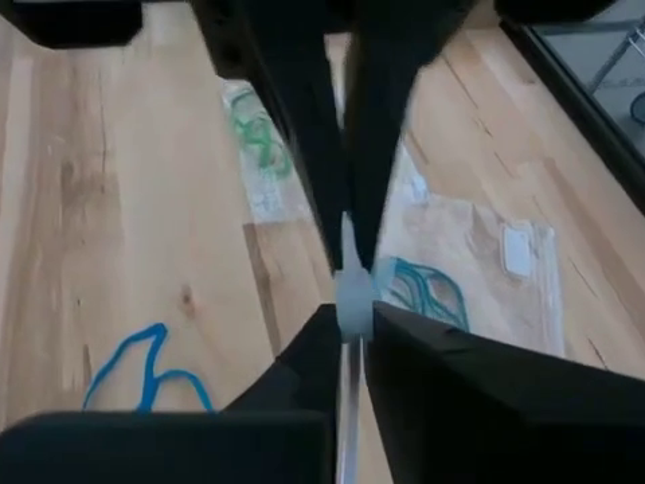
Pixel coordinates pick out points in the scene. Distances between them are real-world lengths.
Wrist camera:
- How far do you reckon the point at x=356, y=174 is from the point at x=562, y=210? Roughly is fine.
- about 36 cm
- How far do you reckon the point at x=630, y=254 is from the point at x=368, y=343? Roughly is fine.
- about 40 cm
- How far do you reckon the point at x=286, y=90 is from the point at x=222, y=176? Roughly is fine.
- about 27 cm
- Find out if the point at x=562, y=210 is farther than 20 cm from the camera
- yes
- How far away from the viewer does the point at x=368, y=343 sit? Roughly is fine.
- about 8 cm
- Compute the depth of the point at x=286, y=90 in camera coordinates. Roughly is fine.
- about 10 cm
